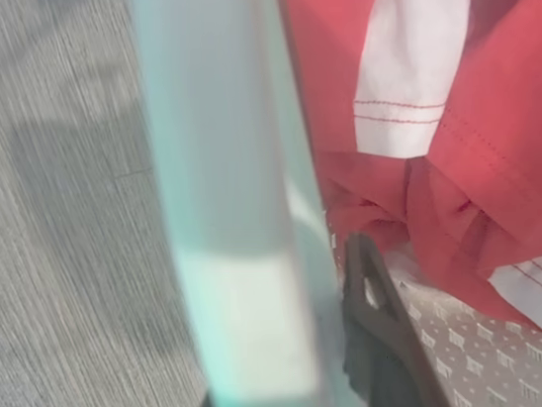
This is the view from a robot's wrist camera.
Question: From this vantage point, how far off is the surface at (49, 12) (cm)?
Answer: 22.3 centimeters

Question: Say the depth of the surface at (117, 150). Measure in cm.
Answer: 24.0 centimeters

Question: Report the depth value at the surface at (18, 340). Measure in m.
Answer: 0.267 meters

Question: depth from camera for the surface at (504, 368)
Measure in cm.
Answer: 16.0 centimeters

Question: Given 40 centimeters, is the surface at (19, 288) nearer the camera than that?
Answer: yes

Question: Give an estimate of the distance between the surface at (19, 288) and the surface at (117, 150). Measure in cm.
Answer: 8.7 centimeters

